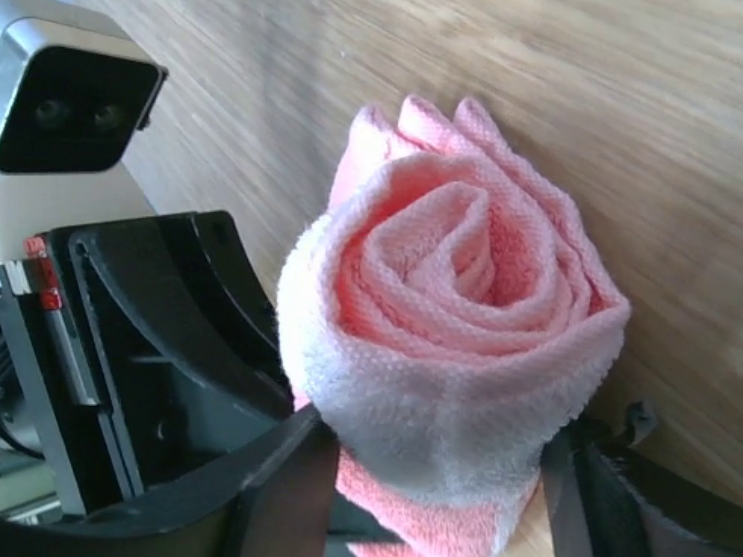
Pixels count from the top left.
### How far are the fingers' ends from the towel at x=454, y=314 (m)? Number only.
0.043

